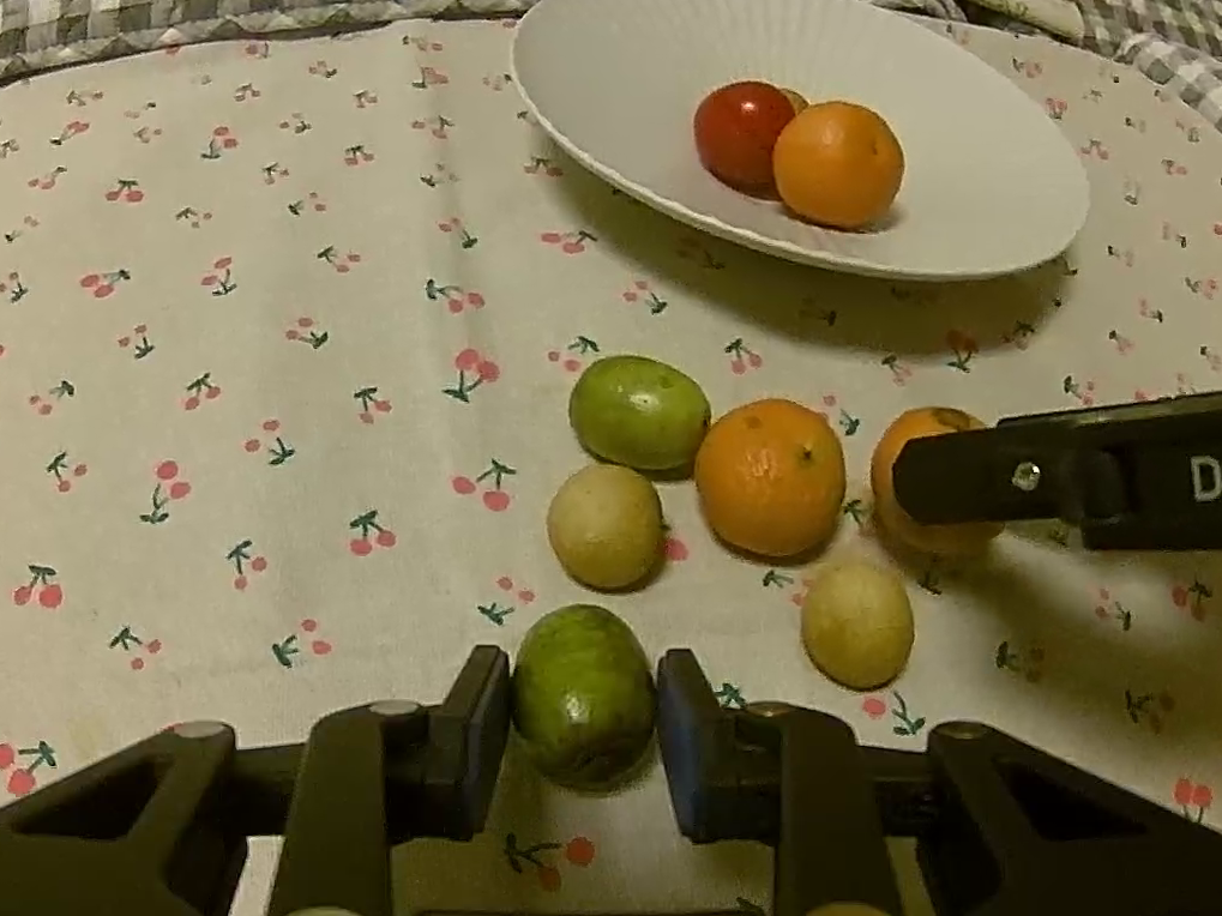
- how wide would u say the orange seen at (772, 477) is
Tell me briefly.
- 3.5 cm or so.
- Where along the depth axis is the cherry-print cloth seen at (72, 413), counting from the camera? Tell me briefly.
- About 22.0 cm.
- The white plate seen at (619, 55) or the orange seen at (772, 477), farther from camera? Tell me briefly.
- The white plate is deeper.
- what depth is the green fruit seen at (585, 704) at
Tell me briefly.
- About 14.9 cm.
